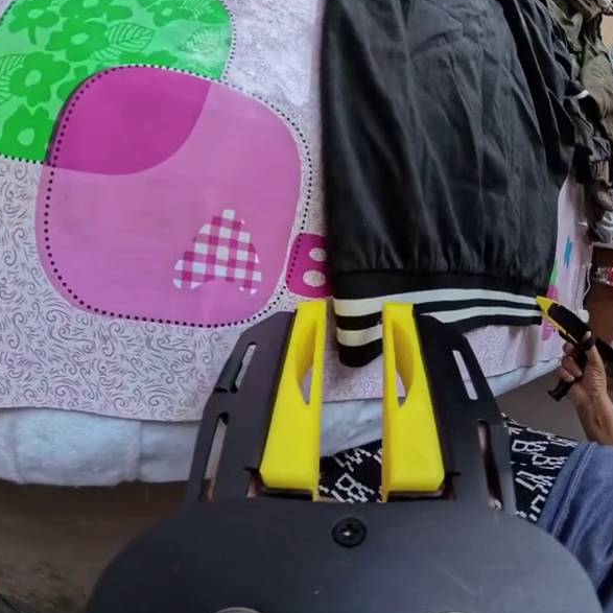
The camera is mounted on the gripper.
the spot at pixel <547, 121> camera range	32.9 cm
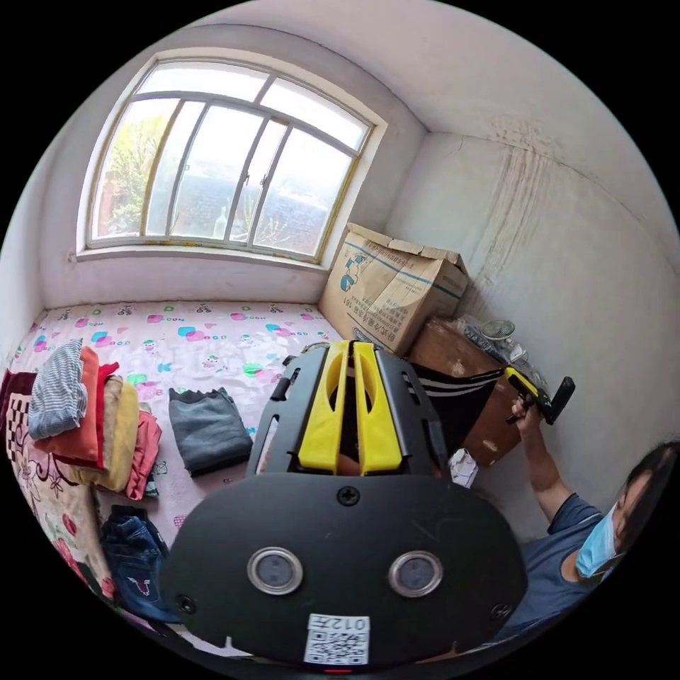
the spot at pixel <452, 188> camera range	153.4 cm
